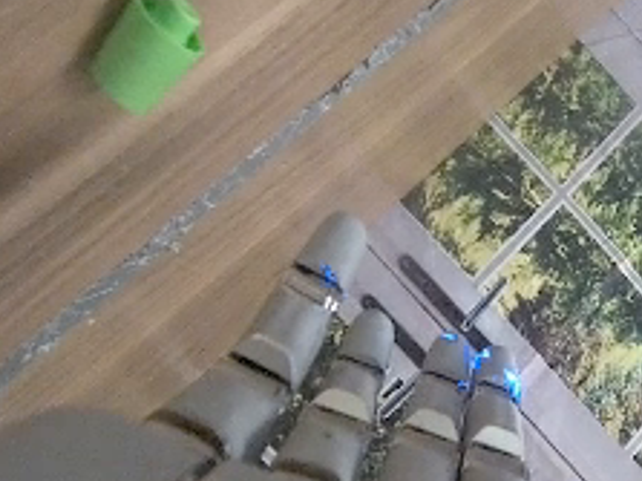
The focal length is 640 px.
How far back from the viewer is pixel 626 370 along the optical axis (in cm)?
52.3

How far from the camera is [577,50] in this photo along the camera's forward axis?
0.596 meters

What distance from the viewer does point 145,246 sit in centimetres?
29.9

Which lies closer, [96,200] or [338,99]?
[96,200]

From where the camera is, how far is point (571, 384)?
1.722 ft

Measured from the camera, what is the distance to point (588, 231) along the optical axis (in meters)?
0.555

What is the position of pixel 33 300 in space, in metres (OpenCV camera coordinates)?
(-0.098, 0.023, 0.270)

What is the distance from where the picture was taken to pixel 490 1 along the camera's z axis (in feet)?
1.191

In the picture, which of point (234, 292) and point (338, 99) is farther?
point (234, 292)

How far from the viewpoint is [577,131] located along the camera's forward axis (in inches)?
22.72

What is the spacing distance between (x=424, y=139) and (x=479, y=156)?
11.8 cm

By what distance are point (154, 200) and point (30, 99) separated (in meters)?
0.084

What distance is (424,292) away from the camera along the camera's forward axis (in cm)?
55.2

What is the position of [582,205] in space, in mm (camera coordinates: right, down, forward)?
(236, -33, 560)

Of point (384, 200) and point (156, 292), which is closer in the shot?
point (156, 292)

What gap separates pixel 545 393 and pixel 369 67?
0.329m

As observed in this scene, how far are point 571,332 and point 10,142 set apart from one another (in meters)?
0.456
